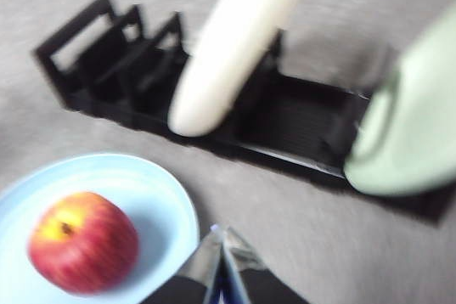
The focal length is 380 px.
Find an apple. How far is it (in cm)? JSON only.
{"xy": [84, 241], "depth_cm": 25.2}
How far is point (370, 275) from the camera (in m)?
0.285
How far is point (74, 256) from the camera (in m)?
0.249
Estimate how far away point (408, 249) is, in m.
0.293
